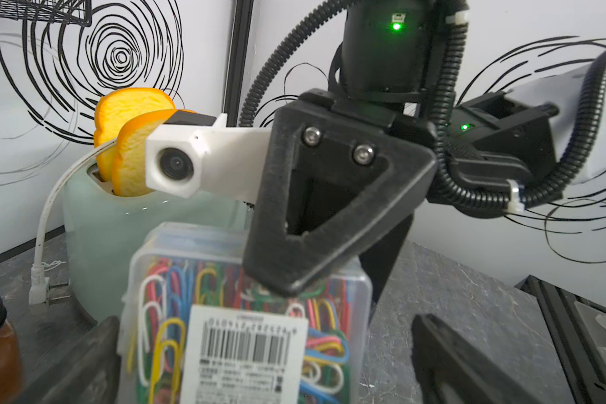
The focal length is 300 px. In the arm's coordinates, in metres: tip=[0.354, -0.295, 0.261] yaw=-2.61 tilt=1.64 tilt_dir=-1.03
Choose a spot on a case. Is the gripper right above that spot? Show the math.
Case: at (241, 333)
Where the gripper would land: (268, 328)
Gap right in the image ≈ -0.009 m
Gap up in the image ≈ -0.012 m
Image right, in the arm's axes = (cos(yaw), sin(yaw)) = (cos(-2.61), sin(-2.61)) = (-0.862, -0.507)
Image up, in the arm's axes = (-sin(yaw), cos(yaw)) = (0.507, -0.862)
Move = gap right · image right + gap up · image up = -0.009 · (-0.862, -0.507) + (-0.012) · (0.507, -0.862) = (0.002, 0.015) m
Target = tip + move = (0.354, -0.295) + (0.002, 0.015) = (0.356, -0.280) m
Length of the move = √(0.002² + 0.015²) = 0.015 m
Lined up (within 0.02 m)? 0.015 < 0.02, so yes
